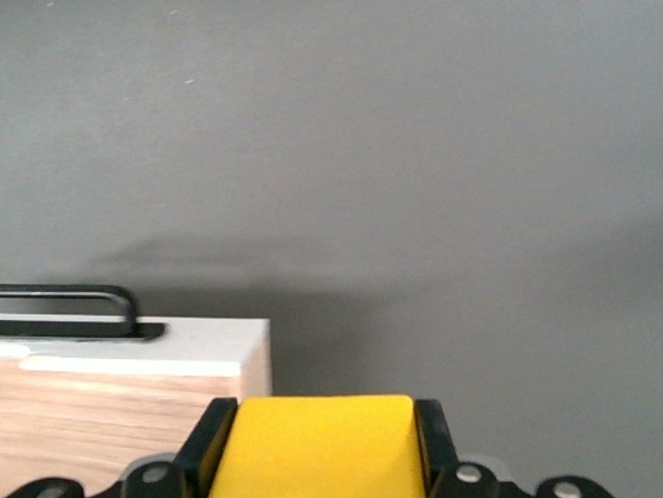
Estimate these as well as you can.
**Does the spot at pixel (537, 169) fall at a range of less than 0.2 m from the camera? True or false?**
False.

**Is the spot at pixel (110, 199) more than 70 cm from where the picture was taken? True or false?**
False.

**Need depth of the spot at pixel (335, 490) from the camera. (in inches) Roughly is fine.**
Looks like 5 in.

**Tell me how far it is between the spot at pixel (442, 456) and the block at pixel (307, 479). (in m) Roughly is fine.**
About 0.03 m.

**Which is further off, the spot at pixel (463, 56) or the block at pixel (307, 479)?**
The spot at pixel (463, 56) is further away.

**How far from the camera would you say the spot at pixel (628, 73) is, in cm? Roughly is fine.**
It's 42 cm away.

